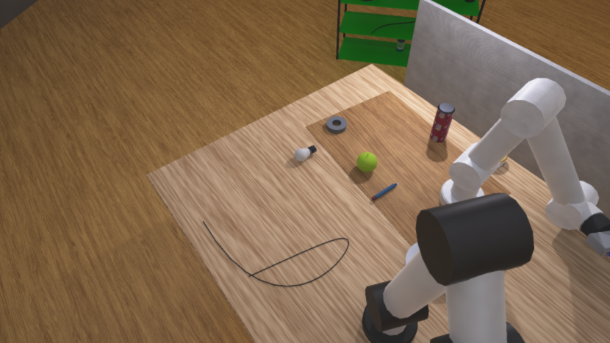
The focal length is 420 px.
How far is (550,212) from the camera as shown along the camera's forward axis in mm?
1148

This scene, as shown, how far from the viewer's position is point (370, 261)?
113.8 cm

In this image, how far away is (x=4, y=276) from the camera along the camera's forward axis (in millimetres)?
1838

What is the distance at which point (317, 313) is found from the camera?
104.8cm

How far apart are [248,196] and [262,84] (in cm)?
152.2

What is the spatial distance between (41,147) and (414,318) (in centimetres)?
227.8

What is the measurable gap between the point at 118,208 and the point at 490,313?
6.243ft

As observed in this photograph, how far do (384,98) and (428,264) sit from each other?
1092 mm

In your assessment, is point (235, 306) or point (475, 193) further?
point (475, 193)

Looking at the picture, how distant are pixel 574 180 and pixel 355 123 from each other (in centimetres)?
68.8

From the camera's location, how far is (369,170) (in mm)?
1310

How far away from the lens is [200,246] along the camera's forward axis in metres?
1.182

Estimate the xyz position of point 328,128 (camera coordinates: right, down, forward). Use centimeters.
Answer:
(8.0, -14.7, 146.3)

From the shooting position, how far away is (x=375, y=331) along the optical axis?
3.222 ft

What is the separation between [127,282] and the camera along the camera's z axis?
1.807 metres

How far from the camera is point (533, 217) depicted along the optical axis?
1218 mm

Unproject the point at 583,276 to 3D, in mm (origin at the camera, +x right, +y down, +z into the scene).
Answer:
(721, 271, 1097)

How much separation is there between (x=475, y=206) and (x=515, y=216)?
46 mm

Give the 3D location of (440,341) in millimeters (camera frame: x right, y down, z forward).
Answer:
(191, 240, 597)
